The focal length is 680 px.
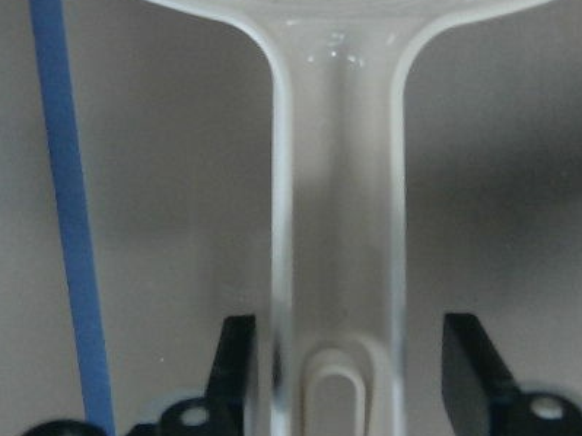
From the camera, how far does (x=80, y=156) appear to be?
0.735ft

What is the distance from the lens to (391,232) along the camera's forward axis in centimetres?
17.0

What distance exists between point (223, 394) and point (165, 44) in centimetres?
13.1

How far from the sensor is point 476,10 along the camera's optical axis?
0.19m

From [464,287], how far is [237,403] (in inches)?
5.32

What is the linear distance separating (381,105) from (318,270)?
1.76 inches

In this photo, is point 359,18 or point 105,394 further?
point 105,394

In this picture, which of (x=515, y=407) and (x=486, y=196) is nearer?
(x=515, y=407)

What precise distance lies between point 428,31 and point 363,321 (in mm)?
75

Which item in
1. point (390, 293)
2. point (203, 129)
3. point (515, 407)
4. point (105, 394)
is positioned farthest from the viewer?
point (105, 394)

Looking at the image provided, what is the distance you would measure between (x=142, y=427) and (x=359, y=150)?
91 millimetres

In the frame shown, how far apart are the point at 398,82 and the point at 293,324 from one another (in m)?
0.07

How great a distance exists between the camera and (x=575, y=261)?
0.792ft

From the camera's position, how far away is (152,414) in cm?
24.6

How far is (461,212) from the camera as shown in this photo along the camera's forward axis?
23.5 centimetres

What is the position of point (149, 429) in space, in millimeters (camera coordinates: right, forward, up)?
(-22, 108, -33)

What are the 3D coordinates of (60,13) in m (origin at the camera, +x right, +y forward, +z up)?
(-0.072, 0.213, 0.064)

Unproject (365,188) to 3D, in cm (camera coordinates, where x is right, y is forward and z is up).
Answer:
(1.9, 17.3, 0.7)

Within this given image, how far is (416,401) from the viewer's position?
0.824ft

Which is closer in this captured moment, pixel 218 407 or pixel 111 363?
pixel 218 407

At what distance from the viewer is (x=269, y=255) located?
23.6 centimetres

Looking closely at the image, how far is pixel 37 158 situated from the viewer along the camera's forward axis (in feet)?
0.73

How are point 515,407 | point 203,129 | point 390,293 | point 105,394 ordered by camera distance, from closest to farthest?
point 515,407, point 390,293, point 203,129, point 105,394
